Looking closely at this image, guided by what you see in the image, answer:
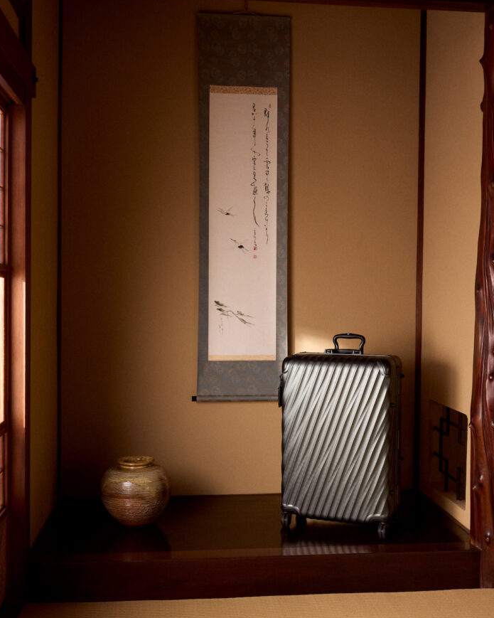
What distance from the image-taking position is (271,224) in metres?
3.68

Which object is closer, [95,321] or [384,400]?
[384,400]

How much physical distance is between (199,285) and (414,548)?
1.75m

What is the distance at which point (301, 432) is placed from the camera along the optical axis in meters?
3.16

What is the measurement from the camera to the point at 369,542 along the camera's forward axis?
2985mm

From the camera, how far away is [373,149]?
376 cm

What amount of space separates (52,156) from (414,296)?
217cm

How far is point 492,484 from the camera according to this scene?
2.89 meters

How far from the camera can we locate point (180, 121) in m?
3.65

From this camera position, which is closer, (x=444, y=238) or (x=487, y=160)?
(x=487, y=160)

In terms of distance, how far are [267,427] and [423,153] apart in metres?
1.83

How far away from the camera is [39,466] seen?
10.00 feet

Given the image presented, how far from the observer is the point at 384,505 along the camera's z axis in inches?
120

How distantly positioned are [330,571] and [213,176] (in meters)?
2.13

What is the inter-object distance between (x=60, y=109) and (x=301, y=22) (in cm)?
145

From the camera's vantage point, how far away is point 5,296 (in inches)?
100

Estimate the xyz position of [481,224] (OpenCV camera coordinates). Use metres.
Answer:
(1.08, -0.39, 2.96)

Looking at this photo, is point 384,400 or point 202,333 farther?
point 202,333

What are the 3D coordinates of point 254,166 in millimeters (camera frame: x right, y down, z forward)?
(45, -808, 3673)

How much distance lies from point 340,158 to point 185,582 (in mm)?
2392

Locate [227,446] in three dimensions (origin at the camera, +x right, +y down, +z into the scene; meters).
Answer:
(-0.11, 0.79, 3.72)
